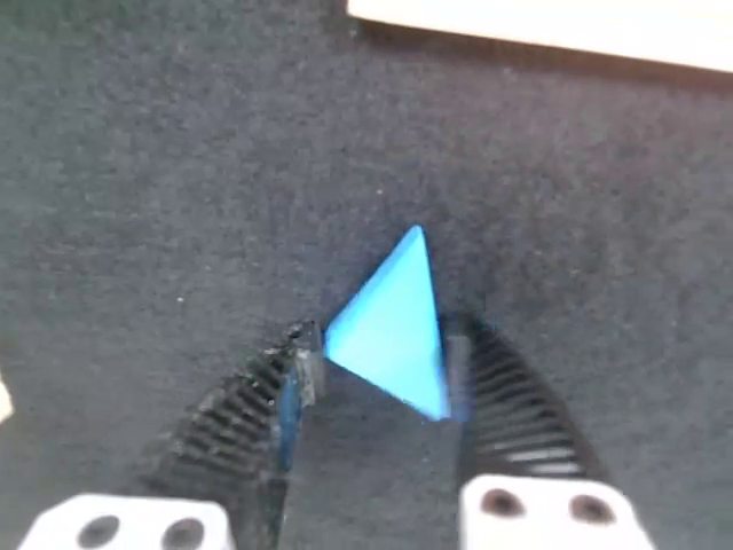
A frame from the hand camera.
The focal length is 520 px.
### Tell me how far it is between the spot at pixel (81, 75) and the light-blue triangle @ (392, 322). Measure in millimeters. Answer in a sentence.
Measured point to point, the spot at pixel (81, 75) and the light-blue triangle @ (392, 322) are 76 millimetres apart.

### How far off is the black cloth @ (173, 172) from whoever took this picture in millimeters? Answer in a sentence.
From the viewpoint of this photo, the black cloth @ (173, 172) is 104 millimetres away.

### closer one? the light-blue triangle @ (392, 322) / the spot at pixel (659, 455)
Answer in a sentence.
Between the light-blue triangle @ (392, 322) and the spot at pixel (659, 455), the one closer to the camera is the light-blue triangle @ (392, 322).

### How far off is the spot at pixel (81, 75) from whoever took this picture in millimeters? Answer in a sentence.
Measured from the camera, the spot at pixel (81, 75) is 95 millimetres away.

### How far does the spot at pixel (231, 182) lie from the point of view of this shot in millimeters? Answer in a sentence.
The depth of the spot at pixel (231, 182) is 105 millimetres.

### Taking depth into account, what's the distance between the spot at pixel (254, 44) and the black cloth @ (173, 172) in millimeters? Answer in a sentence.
The real-world distance between the spot at pixel (254, 44) and the black cloth @ (173, 172) is approximately 30 millimetres.

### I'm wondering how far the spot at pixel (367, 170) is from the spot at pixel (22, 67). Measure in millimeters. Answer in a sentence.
The distance of the spot at pixel (22, 67) from the spot at pixel (367, 170) is about 65 millimetres.

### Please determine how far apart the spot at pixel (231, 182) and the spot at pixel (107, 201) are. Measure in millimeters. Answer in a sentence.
distance from the spot at pixel (231, 182) to the spot at pixel (107, 201) is roughly 26 millimetres

